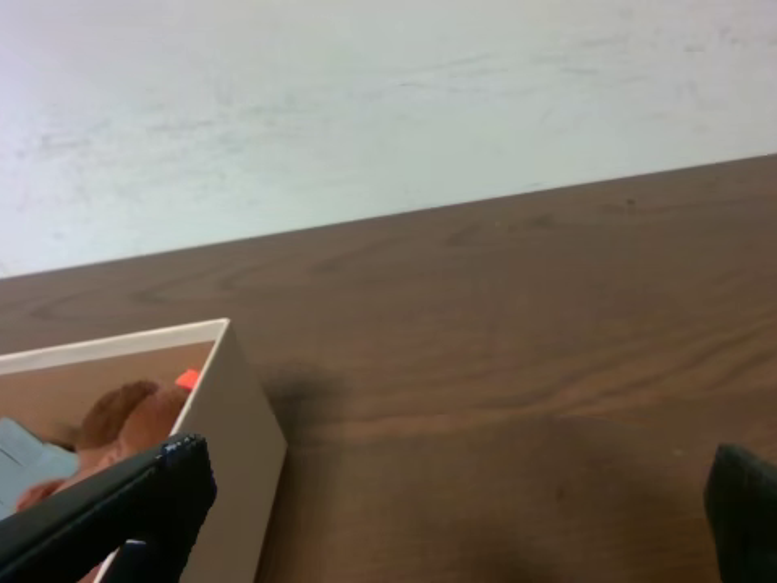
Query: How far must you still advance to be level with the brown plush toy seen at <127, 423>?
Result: Close to 12.4 centimetres.
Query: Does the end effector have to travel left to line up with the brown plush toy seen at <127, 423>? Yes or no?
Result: yes
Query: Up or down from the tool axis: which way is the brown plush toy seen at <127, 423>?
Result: It's down.
